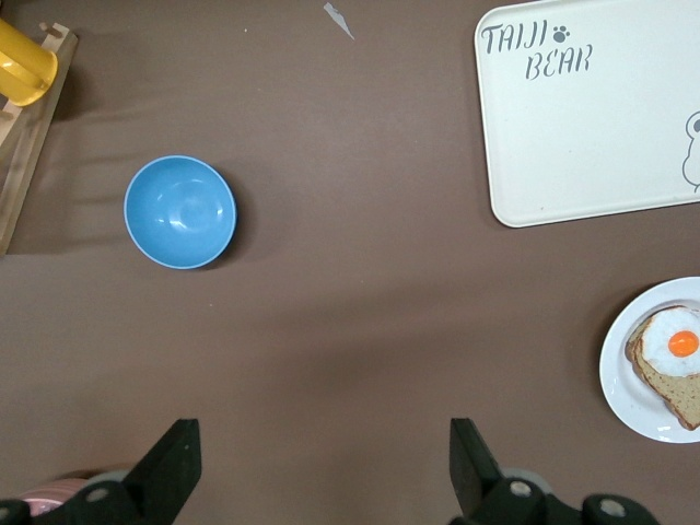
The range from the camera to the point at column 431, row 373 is 57.5 cm.
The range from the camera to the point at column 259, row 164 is 54.4 cm.
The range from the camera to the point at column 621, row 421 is 57.8 cm.
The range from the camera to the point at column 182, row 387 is 58.8 cm.
